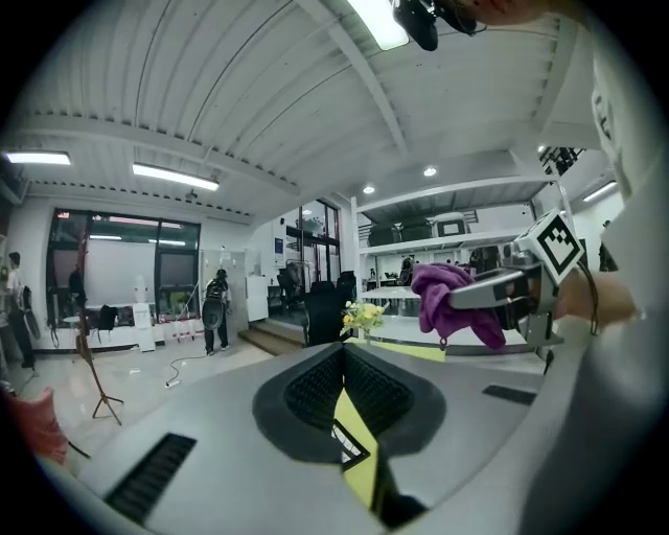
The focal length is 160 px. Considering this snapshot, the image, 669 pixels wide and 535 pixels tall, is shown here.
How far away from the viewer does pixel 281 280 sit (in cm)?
380.1

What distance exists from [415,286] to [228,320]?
3715mm

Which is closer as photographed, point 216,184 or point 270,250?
point 216,184

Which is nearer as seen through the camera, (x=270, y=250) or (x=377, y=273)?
(x=377, y=273)

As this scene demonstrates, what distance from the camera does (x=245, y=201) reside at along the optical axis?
9.871 feet

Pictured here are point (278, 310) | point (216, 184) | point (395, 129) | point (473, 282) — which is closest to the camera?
point (473, 282)

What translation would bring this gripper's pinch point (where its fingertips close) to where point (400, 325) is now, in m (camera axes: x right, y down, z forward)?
(0.675, 0.576, 1.460)

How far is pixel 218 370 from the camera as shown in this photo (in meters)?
1.634

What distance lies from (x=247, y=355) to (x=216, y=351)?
624mm

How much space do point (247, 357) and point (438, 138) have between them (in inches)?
167.87

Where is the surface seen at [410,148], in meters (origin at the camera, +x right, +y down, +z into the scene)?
(0.988, -1.603, 1.728)

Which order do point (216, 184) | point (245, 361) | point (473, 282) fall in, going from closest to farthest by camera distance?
point (473, 282) < point (216, 184) < point (245, 361)

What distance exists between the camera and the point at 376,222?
1952mm

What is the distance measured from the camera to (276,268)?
449.4 centimetres

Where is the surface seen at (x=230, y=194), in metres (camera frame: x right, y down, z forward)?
(-2.149, -1.457, 2.662)

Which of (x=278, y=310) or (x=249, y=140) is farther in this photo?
(x=278, y=310)

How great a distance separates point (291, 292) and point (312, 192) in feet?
7.886

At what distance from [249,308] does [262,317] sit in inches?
16.17

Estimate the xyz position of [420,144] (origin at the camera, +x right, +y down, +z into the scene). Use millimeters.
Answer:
(1125, -1654, 1663)

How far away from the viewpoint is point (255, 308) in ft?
11.116

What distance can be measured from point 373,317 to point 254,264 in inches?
146.39

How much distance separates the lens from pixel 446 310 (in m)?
0.186

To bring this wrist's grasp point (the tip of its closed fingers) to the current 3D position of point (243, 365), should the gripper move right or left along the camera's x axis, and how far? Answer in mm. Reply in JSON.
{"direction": "left", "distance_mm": 1379}

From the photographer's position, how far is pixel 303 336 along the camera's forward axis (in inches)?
100.53

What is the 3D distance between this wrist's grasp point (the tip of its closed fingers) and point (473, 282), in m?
0.199

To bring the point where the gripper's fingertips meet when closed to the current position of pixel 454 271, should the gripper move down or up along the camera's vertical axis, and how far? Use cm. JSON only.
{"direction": "up", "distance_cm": 4.7}

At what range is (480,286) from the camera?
0.494 ft
